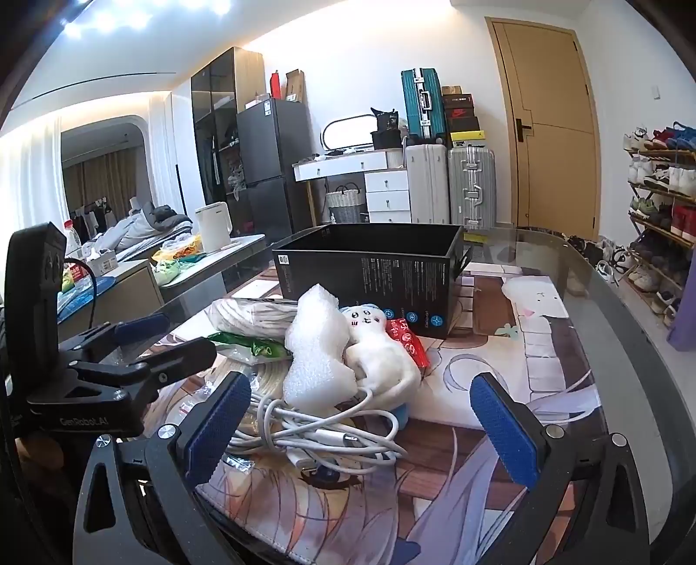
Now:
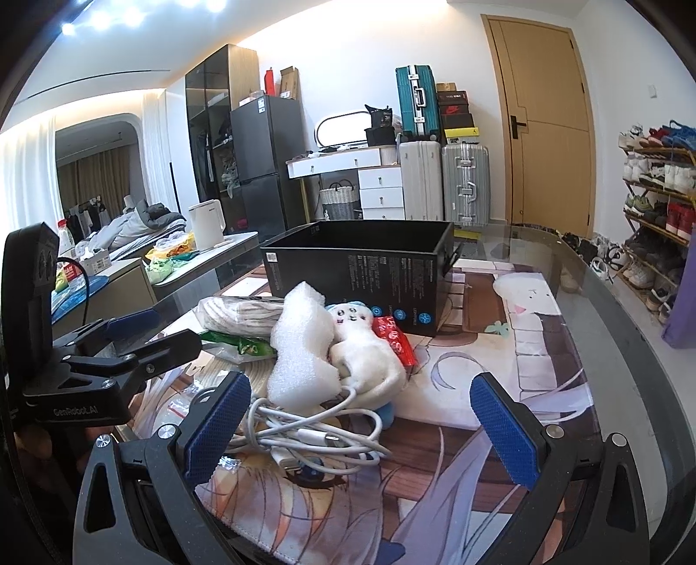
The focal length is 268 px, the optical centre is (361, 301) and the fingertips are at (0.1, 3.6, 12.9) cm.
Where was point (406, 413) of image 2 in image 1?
[419, 414]
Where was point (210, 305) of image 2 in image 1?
[223, 306]
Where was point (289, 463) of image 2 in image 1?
[305, 464]
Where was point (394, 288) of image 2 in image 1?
[407, 291]
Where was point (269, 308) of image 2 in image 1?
[283, 310]
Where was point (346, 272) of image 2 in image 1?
[359, 275]
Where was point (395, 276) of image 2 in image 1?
[408, 279]
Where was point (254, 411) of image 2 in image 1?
[269, 412]
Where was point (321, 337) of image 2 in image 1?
[336, 339]
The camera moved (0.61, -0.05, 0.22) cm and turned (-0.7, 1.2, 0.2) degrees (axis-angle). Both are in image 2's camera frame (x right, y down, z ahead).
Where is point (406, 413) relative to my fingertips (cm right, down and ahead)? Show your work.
In image 1: (419, 414)
Lens distortion: small
Without the rotation = (419, 414) rotated by (0.7, -1.2, -0.2) degrees = (413, 409)
Parallax in x = 413 - 406 = 7 px, too small to triangulate
Estimated depth ≈ 15.5 cm
Right of the camera ≈ 2.8 cm
Down from the camera ≈ 7.0 cm
Offset = (right, down, depth) - fingertips = (2.8, 7.0, 15.5) - (0.1, 3.6, 12.9) = (2.7, 3.4, 2.6) cm
Between the fingers? no
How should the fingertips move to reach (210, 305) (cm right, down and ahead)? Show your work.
In image 1: (223, 306)
Lens distortion: too large to triangulate
Estimated depth ≈ 17.2 cm
Right of the camera ≈ -10.9 cm
Down from the camera ≈ 0.3 cm
Offset = (right, down, depth) - fingertips = (-10.9, 0.3, 17.2) - (0.1, 3.6, 12.9) = (-11.0, -3.3, 4.3) cm
Between the fingers? no
